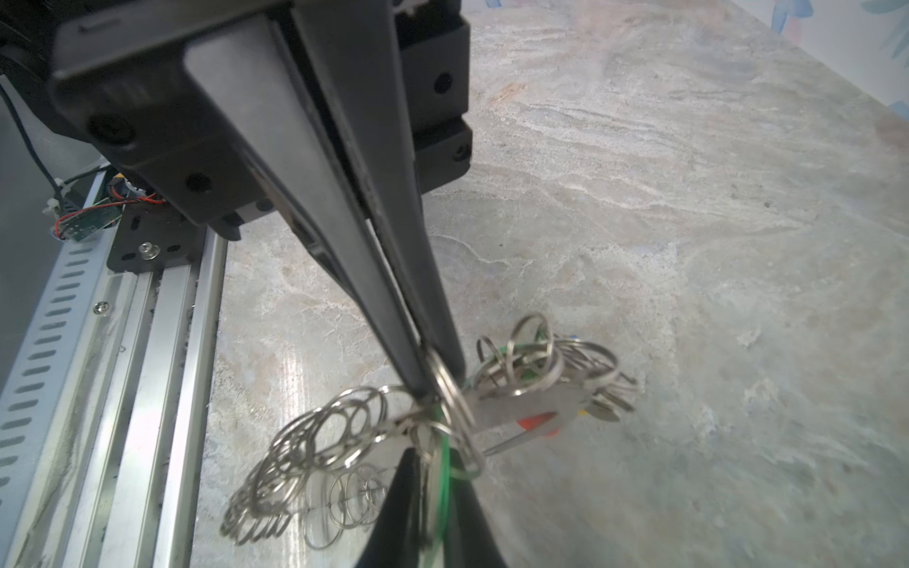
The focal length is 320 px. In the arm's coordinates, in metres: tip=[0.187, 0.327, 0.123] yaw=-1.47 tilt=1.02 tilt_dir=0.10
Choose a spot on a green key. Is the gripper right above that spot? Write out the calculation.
Green key: at (445, 467)
Where the gripper would land: (426, 465)
Offset right in the image ≈ 0.005 m
Offset up in the image ≈ -0.001 m
Image right, in the arm's axes = (cos(yaw), sin(yaw)) = (cos(-1.47), sin(-1.47)) = (0.101, -0.995)
Image up, in the arm's axes = (-sin(yaw), cos(yaw)) = (0.995, 0.101)
Move = offset right × image right + offset up × image up = 0.005 × (0.101, -0.995) + (-0.001) × (0.995, 0.101) = (0.000, -0.005) m
Target = tip + move = (0.187, 0.327) + (0.000, -0.005) = (0.187, 0.322) m
Length of the move = √(0.000² + (-0.005)²) = 0.005 m
Lined up (within 0.02 m)? 0.005 < 0.02, so yes
